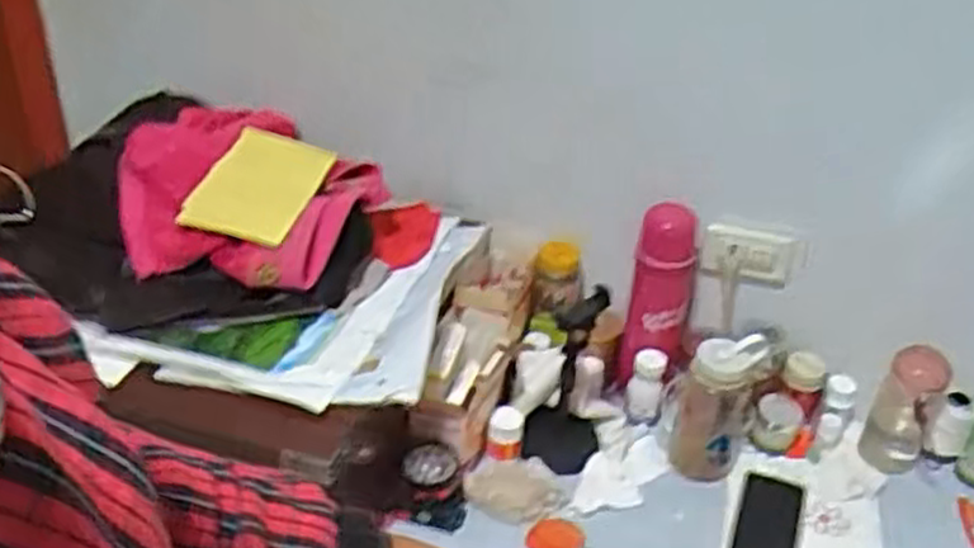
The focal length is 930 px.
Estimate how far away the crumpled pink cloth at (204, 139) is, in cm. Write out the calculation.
Edge pixels: (118, 178), (390, 197)
Actual span ~ 34.6 cm
Span in pixels = sqrt((390 - 118)**2 + (197 - 178)**2) = 273 px
Depth = focal length * actual span / span in pixels = 930 * 34.6 / 273 = 117.9 cm
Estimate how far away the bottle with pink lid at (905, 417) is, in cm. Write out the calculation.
Edge pixels: (931, 346), (877, 470)
Actual span ~ 17.8 cm
Span in pixels = sqrt((931 - 877)**2 + (470 - 346)**2) = 135 px
Depth = focal length * actual span / span in pixels = 930 * 17.8 / 135 = 122.6 cm
